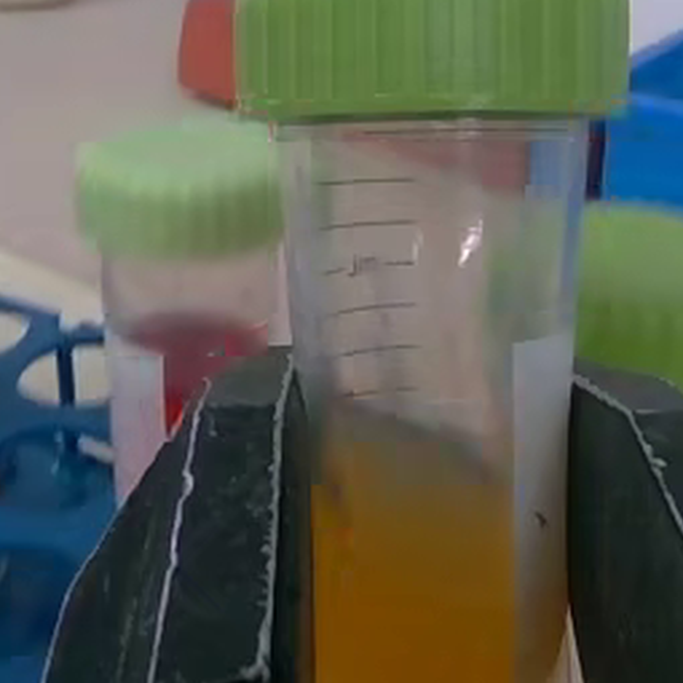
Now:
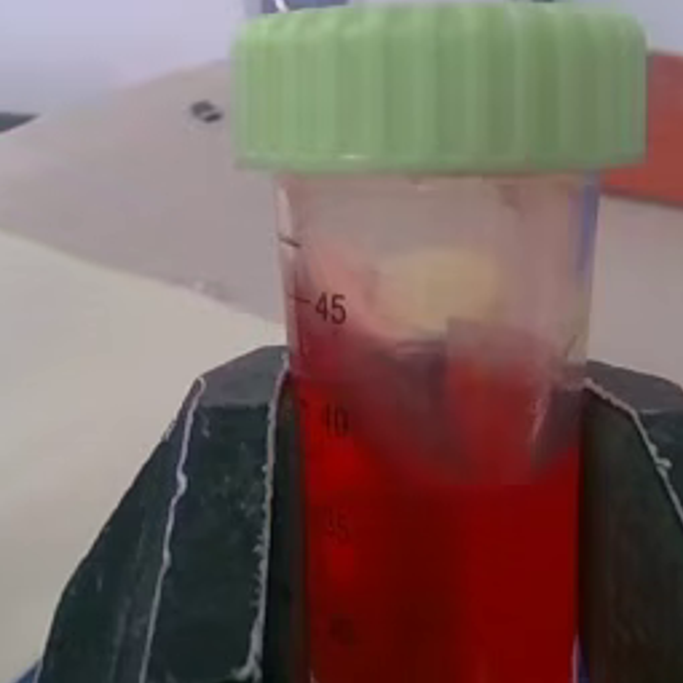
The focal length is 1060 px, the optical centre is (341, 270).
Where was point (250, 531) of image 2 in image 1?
on the gripper
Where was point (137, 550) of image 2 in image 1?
on the gripper
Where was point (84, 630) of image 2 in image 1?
on the gripper
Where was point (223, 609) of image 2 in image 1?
on the gripper
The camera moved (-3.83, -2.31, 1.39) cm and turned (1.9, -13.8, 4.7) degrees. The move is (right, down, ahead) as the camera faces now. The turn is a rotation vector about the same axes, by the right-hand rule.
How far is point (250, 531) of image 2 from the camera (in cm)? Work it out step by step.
Same point in image 1: it moves with the camera, so can't triangulate
Estimated depth ≈ 6.5 cm
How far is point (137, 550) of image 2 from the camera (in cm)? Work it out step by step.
Same point in image 1: it moves with the camera, so can't triangulate
Estimated depth ≈ 6.6 cm
